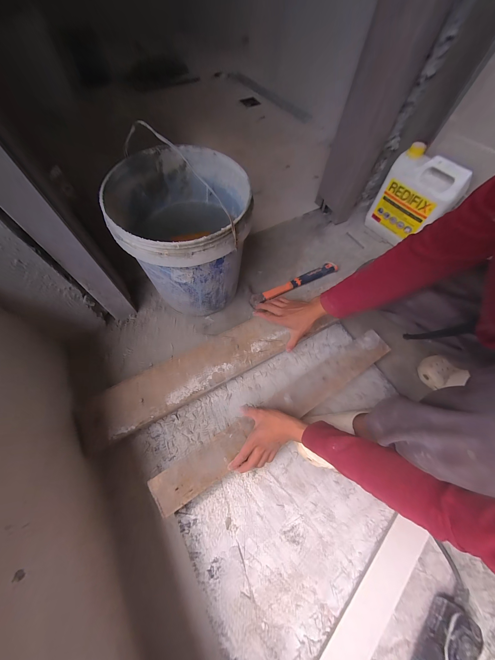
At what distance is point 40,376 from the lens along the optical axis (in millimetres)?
491

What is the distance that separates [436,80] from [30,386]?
1206 millimetres

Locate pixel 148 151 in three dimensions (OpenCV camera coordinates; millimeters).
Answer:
(-215, -390, 491)

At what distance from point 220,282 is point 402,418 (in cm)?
44.9

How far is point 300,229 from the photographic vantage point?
884mm

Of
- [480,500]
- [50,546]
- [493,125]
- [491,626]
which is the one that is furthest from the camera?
[493,125]

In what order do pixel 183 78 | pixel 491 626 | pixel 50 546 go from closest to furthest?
1. pixel 50 546
2. pixel 491 626
3. pixel 183 78

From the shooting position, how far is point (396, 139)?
0.679 meters

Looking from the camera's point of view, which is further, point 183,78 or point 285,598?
point 183,78

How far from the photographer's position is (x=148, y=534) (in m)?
0.463

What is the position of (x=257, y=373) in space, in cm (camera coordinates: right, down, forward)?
(2.8, 11.7, 60.9)

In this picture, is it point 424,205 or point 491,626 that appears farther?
point 424,205

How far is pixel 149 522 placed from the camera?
47.5 centimetres

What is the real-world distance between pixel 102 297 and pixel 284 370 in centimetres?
51.1

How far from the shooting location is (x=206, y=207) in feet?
2.087

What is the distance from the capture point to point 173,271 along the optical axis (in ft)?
1.535

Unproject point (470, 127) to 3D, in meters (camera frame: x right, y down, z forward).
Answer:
(0.588, -0.534, 0.592)

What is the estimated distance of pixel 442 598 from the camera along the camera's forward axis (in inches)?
15.76

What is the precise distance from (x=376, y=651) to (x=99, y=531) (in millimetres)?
531

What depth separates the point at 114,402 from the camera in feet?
1.698

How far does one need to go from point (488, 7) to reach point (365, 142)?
0.290 meters

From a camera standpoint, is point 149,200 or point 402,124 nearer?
point 149,200

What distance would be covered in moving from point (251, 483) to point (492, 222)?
1.940ft
